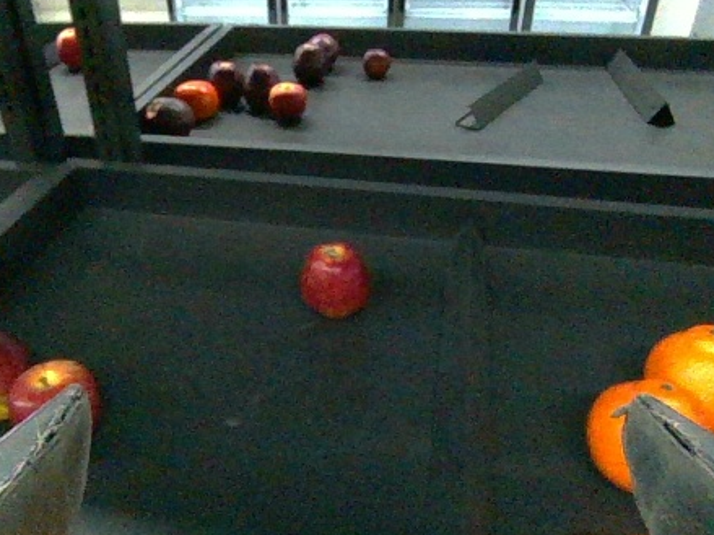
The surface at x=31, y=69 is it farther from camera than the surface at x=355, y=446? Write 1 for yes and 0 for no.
1

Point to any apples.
x=335, y=278

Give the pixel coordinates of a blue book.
The camera can't see the blue book from here.

